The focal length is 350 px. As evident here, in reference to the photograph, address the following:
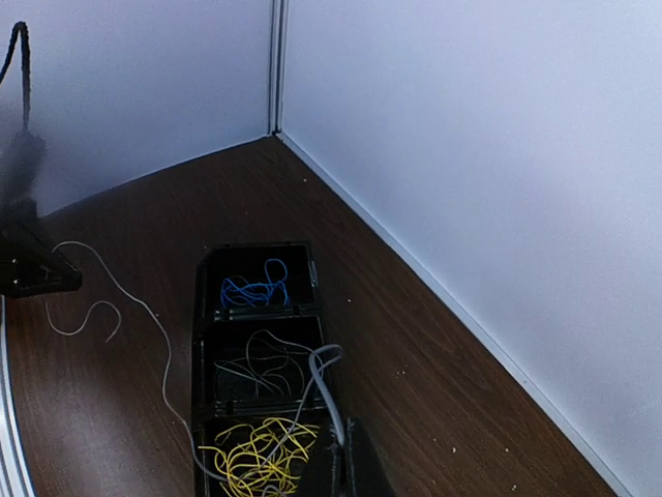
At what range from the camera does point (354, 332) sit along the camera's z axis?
51.7 centimetres

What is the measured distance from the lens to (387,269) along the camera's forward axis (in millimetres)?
608

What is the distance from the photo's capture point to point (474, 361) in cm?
50.2

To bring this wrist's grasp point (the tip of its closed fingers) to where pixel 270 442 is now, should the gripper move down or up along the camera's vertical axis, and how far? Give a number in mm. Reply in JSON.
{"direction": "down", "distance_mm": 169}

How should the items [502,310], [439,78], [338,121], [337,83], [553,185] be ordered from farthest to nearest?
[338,121]
[337,83]
[502,310]
[439,78]
[553,185]

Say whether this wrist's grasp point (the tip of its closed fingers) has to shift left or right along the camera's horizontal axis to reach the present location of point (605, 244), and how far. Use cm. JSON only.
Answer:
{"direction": "right", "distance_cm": 32.2}

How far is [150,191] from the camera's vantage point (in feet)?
2.194

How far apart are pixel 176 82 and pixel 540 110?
0.697 meters

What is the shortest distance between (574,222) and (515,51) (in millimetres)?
221

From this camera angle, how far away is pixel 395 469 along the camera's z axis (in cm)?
38.4

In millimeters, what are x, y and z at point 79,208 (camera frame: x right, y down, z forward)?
(-550, -81, 609)

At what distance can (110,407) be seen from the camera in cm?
37.7

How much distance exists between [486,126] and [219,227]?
48.0cm

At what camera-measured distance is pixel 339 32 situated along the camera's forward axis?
57.4 centimetres

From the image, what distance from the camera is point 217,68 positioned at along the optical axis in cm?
69.9

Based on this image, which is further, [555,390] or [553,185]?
[555,390]

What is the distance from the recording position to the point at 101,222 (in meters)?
0.593

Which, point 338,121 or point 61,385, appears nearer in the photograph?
point 61,385

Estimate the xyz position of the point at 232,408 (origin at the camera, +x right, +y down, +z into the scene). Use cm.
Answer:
(-11.3, 17.6, 34.4)

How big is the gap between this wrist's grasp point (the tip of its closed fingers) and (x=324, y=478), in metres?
0.031

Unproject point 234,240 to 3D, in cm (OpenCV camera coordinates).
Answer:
(-18.1, -1.0, 60.6)

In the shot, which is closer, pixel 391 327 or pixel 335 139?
pixel 391 327

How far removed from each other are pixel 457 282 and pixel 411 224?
134 millimetres

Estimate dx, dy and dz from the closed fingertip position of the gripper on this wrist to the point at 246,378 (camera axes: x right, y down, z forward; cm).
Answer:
(-12.3, 12.4, 35.1)

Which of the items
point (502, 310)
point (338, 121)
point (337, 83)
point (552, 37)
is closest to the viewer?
point (552, 37)

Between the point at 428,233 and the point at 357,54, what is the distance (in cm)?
34.5

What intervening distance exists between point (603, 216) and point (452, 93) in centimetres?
26.2
